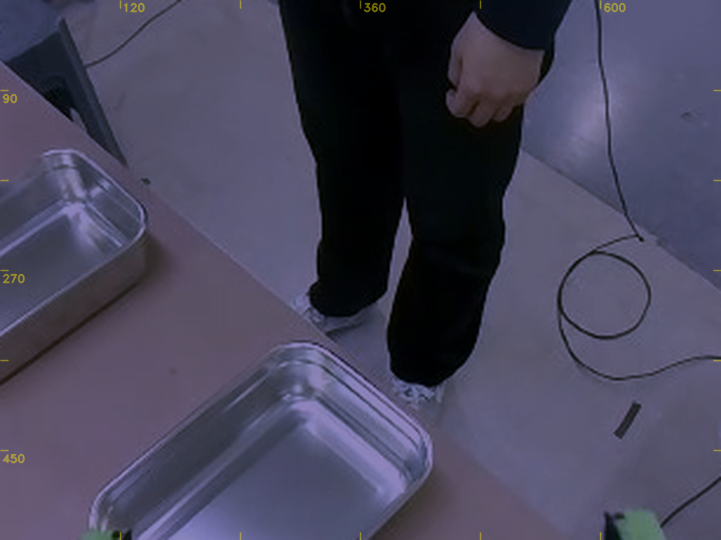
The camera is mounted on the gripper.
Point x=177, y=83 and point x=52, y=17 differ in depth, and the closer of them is point x=52, y=17.
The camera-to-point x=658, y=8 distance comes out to 2.4m.
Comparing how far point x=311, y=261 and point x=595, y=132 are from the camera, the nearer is point x=311, y=261.
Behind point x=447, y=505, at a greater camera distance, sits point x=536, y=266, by 1.3m.
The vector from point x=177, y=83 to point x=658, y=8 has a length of 1.5m.
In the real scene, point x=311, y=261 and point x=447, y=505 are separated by 1.3m, point to point.
